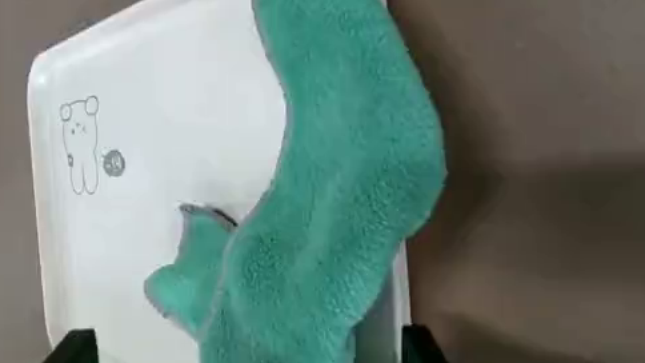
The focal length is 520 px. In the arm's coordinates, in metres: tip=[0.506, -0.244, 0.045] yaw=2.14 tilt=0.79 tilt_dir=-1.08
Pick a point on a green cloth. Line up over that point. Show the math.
Green cloth: pixel (320, 199)
Where the gripper would land: (274, 322)
Error right in the picture ≈ 0.011 m
Error up in the picture ≈ 0.039 m
Picture right, in the arm's axes = (cos(yaw), sin(yaw)) = (cos(2.14), sin(2.14)) = (-0.539, 0.842)
Picture up, in the arm's axes = (-sin(yaw), cos(yaw)) = (-0.842, -0.539)
Move = error right × picture right + error up × picture up = 0.011 × (-0.539, 0.842) + 0.039 × (-0.842, -0.539) = (-0.039, -0.012) m
Goal = tip + move = (0.506, -0.244) + (-0.039, -0.012) = (0.467, -0.256) m
Distance to move = √((-0.039)² + (-0.012)²) = 0.041 m
Already lined up (within 0.02 m)? 0.041 ≥ 0.02, so no
